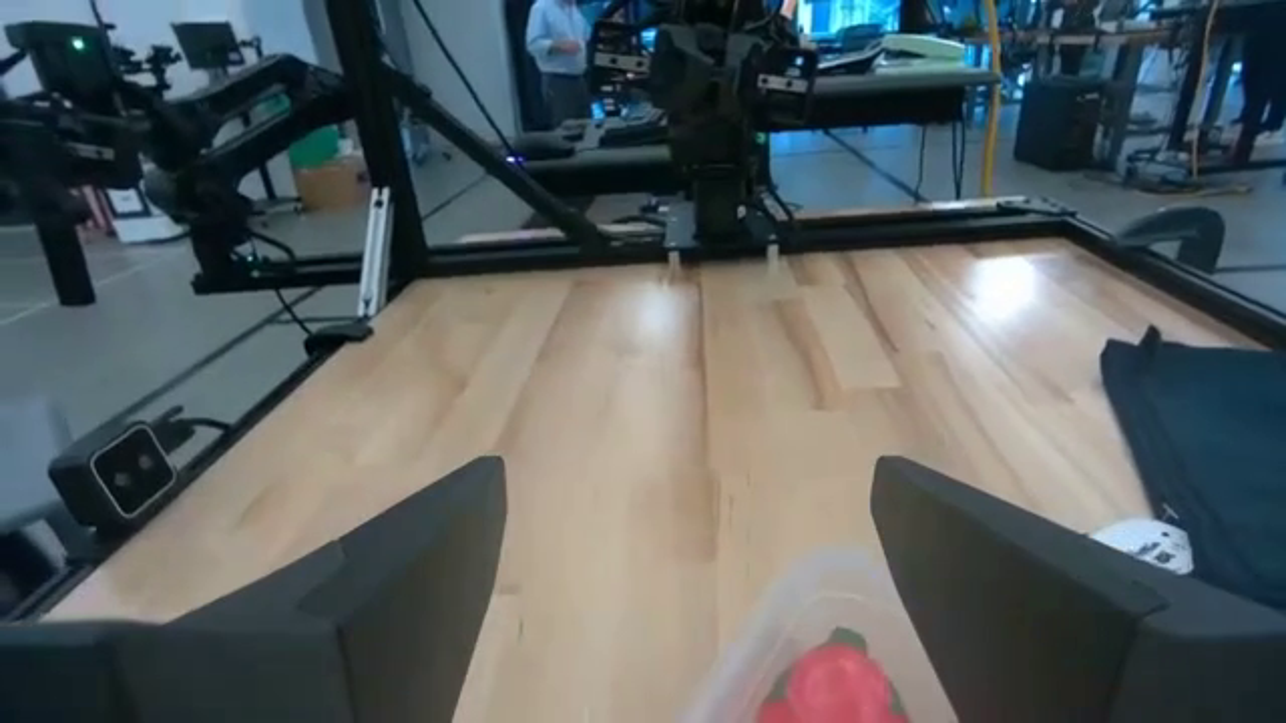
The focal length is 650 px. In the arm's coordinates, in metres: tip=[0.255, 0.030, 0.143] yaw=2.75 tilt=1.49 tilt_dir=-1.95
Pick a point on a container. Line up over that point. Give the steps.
Container: pixel (836, 593)
Going straight down, the gripper lands: below the picture
Offset right in the picture ≈ 0.048 m
Offset up in the picture ≈ 0.085 m
Picture right, in the arm's axes = (cos(yaw), sin(yaw)) = (cos(2.75), sin(2.75)) = (-0.924, 0.382)
Picture up, in the arm's axes = (-sin(yaw), cos(yaw)) = (-0.382, -0.924)
Move = offset right · picture right + offset up · picture up = 0.048 · (-0.924, 0.382) + 0.085 · (-0.382, -0.924) = (-0.077, -0.060) m
Goal = tip + move = (0.255, 0.030) + (-0.077, -0.060) = (0.178, -0.030) m
Length of the move = √((-0.077)² + (-0.060)²) = 0.098 m
Lined up already (within 0.02 m)? 0.098 ≥ 0.02, so no
